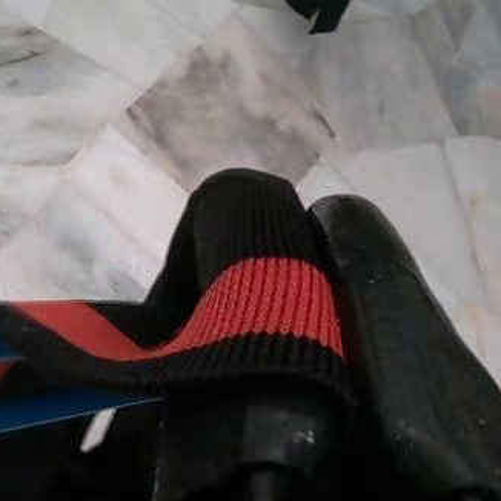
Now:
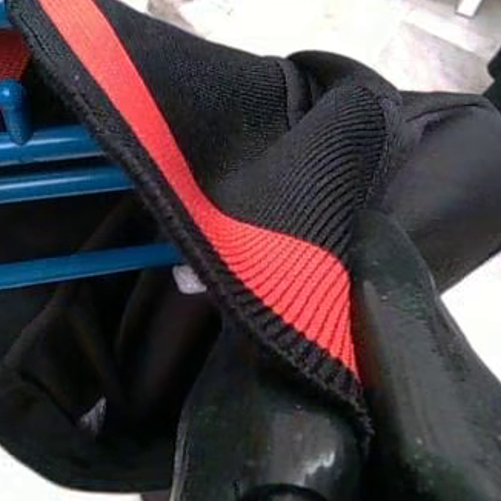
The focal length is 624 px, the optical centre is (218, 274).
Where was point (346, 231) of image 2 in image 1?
on the gripper
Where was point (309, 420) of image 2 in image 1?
on the gripper
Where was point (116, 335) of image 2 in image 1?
moved
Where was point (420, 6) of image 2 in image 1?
out of view
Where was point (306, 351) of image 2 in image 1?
on the gripper
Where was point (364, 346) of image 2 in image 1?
on the gripper
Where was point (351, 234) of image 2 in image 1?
on the gripper
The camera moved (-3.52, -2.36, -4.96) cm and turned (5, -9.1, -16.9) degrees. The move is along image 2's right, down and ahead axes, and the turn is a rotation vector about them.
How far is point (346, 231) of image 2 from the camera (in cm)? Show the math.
Match in image 1: it moves with the camera, so can't triangulate
Depth by eye ≈ 8.0 cm
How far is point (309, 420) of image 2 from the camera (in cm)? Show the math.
Match in image 1: it moves with the camera, so can't triangulate
Depth by eye ≈ 5.5 cm
